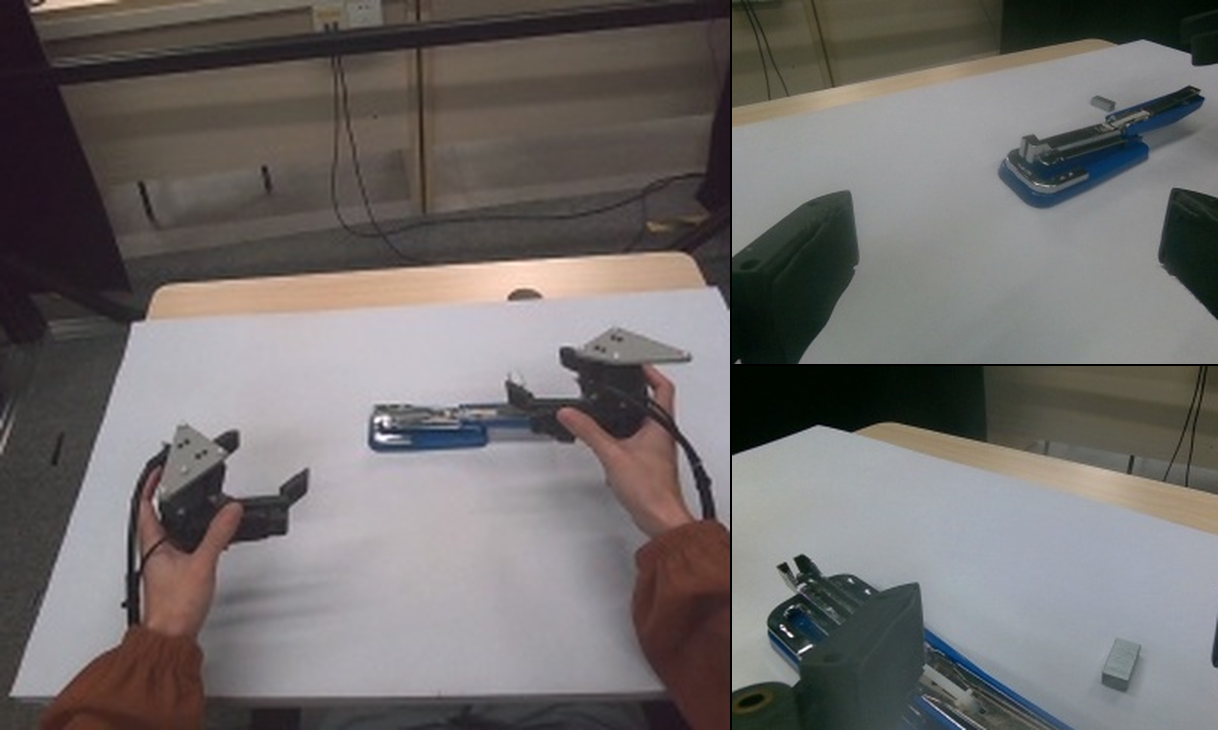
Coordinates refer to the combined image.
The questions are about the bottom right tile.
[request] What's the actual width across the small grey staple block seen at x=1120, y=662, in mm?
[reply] Something like 13 mm.
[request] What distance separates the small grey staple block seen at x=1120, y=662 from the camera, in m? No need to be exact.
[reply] The camera is 0.19 m from the small grey staple block seen at x=1120, y=662.
